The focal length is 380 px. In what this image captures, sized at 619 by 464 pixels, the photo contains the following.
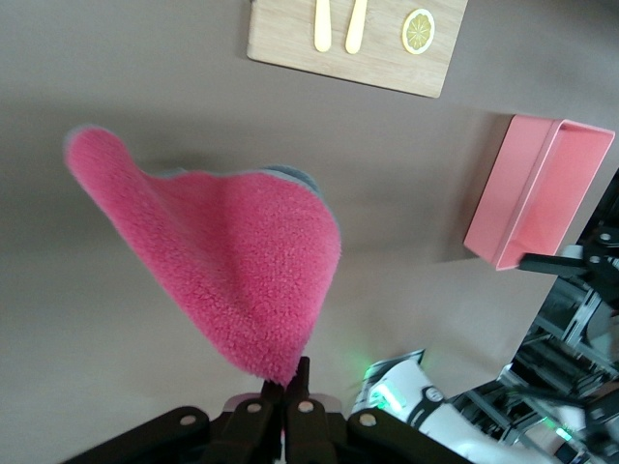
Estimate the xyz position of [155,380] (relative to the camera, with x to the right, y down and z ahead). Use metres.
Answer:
(-0.251, 0.231, 0.595)

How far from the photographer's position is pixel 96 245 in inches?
17.99

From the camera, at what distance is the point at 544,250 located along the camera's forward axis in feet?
3.002

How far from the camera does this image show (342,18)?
0.481m

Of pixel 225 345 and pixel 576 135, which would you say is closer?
pixel 225 345

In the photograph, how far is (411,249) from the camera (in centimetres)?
78.2

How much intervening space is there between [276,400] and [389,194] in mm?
585

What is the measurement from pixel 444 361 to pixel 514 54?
0.817m

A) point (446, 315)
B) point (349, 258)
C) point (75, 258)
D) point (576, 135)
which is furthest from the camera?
point (446, 315)

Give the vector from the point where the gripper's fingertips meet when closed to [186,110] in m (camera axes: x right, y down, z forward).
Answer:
(-0.139, -0.211, 0.277)

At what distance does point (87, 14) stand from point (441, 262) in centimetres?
76.7

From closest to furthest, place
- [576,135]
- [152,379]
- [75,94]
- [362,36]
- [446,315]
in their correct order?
1. [75,94]
2. [362,36]
3. [152,379]
4. [576,135]
5. [446,315]

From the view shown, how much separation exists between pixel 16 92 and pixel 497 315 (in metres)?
1.229

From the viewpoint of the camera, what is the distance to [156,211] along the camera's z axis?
14.7 centimetres

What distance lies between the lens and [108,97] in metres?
0.397

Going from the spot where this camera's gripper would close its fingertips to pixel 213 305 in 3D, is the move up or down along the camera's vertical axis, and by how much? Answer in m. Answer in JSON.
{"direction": "up", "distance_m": 0.037}

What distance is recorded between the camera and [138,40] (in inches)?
15.26

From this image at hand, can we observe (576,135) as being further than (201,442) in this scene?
Yes

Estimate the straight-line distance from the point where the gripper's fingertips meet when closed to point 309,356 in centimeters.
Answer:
62.9

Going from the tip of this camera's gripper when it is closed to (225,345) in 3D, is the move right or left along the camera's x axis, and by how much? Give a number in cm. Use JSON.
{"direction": "left", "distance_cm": 2.1}

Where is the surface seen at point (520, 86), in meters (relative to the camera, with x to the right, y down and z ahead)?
(0.407, -0.293, 0.726)

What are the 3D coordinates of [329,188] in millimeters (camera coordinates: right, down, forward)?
(27, -77, 599)

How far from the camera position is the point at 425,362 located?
1.040 metres

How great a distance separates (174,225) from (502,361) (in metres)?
1.488

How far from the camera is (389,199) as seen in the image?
68.1 cm

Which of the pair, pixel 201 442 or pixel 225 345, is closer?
pixel 201 442

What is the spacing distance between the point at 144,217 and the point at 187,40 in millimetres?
346
